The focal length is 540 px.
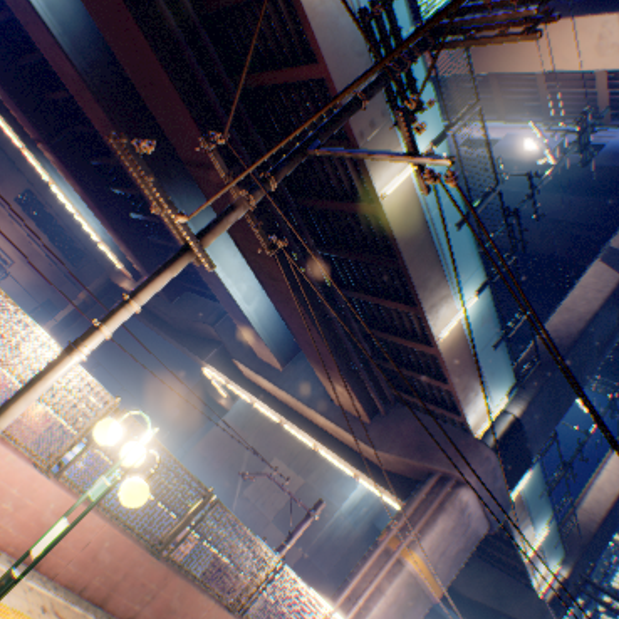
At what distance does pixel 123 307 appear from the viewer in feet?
19.4

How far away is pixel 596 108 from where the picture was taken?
80.6ft

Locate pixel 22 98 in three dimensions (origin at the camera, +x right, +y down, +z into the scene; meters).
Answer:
(-13.45, -9.89, 24.19)

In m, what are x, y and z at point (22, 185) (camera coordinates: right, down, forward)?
(-24.44, -10.58, 43.99)

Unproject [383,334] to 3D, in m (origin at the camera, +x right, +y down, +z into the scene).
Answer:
(2.29, 0.78, 17.34)

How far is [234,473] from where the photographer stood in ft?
113

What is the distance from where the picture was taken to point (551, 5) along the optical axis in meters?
22.1

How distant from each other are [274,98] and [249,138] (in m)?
1.45

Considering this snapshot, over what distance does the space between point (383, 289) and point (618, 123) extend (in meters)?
15.6

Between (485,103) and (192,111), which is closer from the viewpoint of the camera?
(192,111)

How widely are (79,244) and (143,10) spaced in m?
41.3

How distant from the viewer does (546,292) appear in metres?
35.9

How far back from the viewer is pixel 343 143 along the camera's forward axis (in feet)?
38.9

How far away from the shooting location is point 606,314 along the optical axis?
21.1m

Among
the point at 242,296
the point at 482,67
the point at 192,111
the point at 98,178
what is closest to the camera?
the point at 192,111

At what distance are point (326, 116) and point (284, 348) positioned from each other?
13532 mm

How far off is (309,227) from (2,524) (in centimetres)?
1138

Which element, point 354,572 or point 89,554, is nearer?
point 89,554

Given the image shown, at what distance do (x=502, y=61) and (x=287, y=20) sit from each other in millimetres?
16534

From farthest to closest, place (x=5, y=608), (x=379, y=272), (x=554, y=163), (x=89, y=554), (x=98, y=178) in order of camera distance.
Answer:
(x=98, y=178) > (x=554, y=163) > (x=379, y=272) > (x=89, y=554) > (x=5, y=608)

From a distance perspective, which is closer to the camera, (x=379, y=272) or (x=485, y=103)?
(x=379, y=272)

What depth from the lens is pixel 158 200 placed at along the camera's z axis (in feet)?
19.7

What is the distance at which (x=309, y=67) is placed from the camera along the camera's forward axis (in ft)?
35.5
